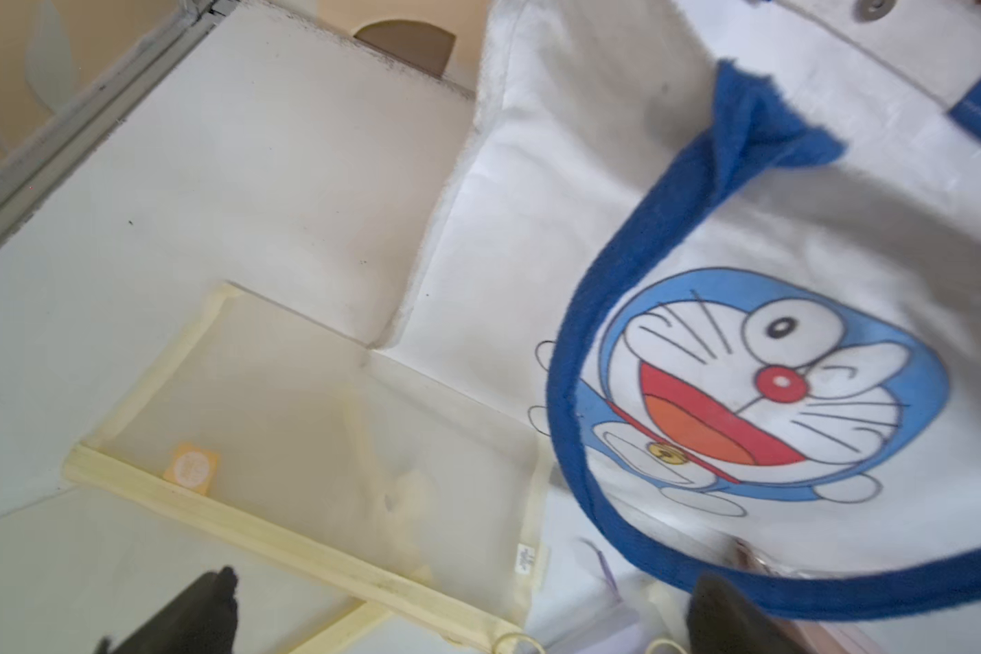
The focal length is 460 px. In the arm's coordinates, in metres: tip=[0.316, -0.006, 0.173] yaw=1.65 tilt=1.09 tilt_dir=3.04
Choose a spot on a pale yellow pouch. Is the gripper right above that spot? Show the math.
Pale yellow pouch: pixel (305, 441)
Going straight down, the gripper lands at: (348, 639)
Gap right in the picture ~ -0.037 m
Gap up in the picture ~ 0.090 m
Picture right, in the arm's axes = (cos(yaw), sin(yaw)) = (cos(1.65), sin(1.65)) = (-0.079, 0.997)
Picture up, in the arm's axes = (-sin(yaw), cos(yaw)) = (-0.997, -0.079)
Move = gap right * picture right + gap up * picture up = -0.037 * (-0.079, 0.997) + 0.090 * (-0.997, -0.079) = (-0.087, -0.044) m
Goal = tip + move = (0.316, -0.006) + (-0.087, -0.044) = (0.229, -0.050) m
Distance to move = sqrt((-0.087)**2 + (-0.044)**2) = 0.097 m
Lined up (within 0.02 m)? 0.097 >= 0.02, so no
